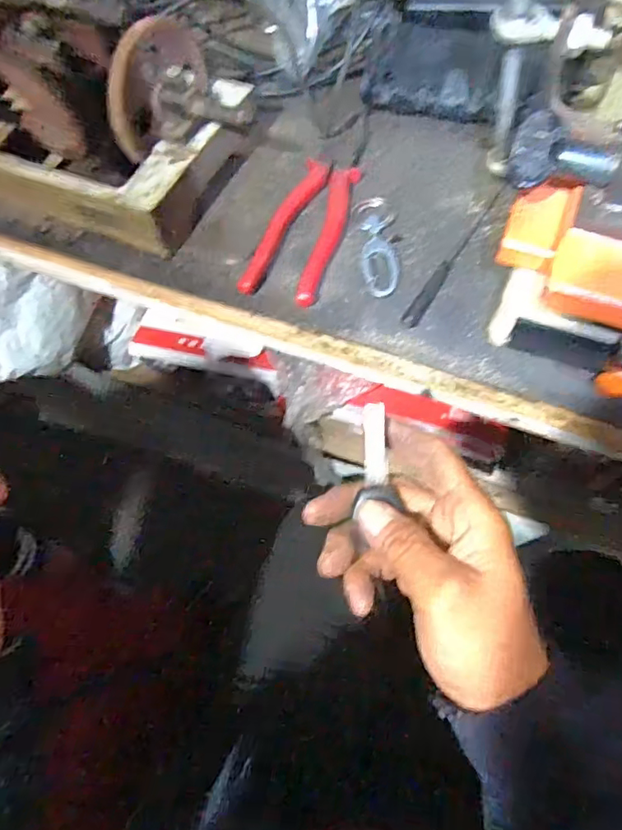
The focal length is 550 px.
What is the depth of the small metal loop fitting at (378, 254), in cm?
39.6
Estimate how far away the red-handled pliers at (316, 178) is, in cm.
41.5
